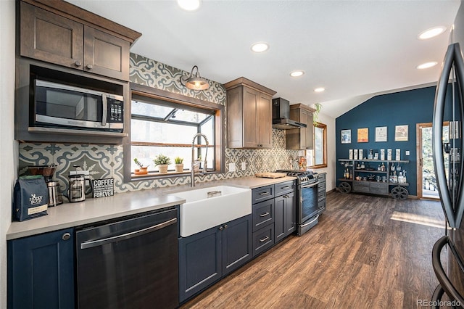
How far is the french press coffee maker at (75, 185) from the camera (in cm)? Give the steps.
Edges: (76, 169), (76, 202)
Actual span ~ 27.5 cm
Span in pixels = 202 - 169 = 33 px
Focal length ~ 200 px
Distance from the camera = focal length * actual span / span in pixels = 200 * 27.5 / 33 = 166.7 cm
